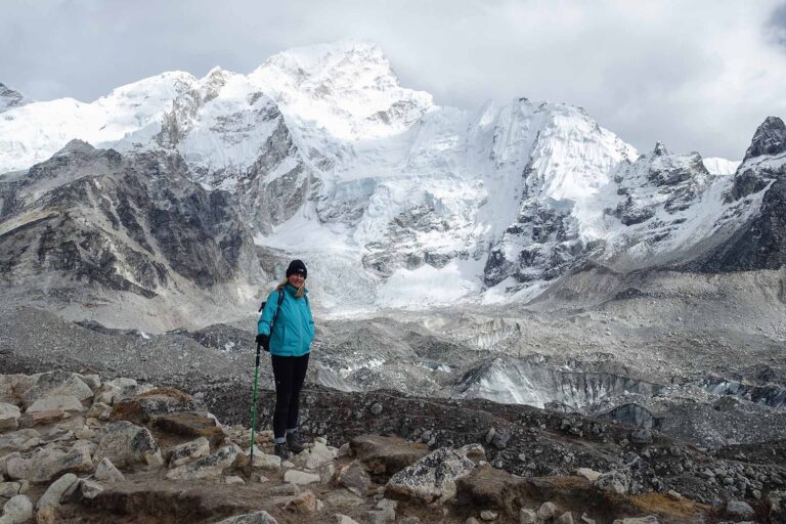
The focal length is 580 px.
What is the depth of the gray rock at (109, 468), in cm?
572.7
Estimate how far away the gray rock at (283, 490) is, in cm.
563.7
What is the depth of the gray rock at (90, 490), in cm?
527.0
